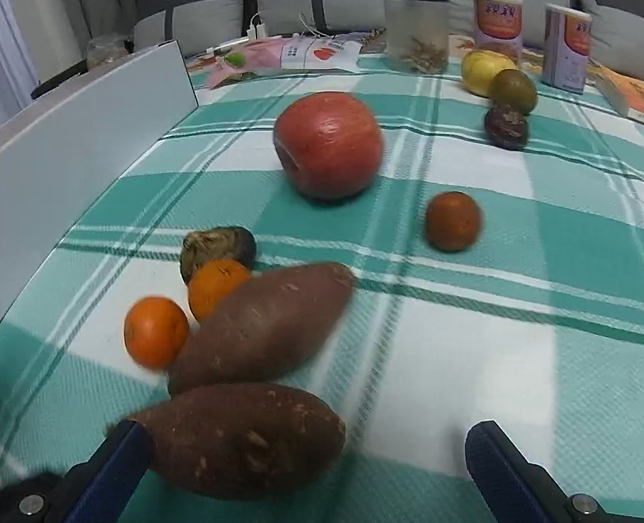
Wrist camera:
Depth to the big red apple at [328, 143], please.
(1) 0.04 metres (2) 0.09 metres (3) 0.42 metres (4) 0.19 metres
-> 4
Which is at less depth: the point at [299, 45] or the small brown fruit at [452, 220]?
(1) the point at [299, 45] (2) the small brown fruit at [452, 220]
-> 2
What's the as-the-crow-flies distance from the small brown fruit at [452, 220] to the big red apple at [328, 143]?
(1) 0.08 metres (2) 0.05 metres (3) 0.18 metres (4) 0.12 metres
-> 1
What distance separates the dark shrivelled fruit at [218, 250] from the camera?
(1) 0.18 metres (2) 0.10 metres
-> 1
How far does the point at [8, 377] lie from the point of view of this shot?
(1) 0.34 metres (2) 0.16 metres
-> 2
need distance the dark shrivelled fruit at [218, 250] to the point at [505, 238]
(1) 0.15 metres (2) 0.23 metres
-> 1
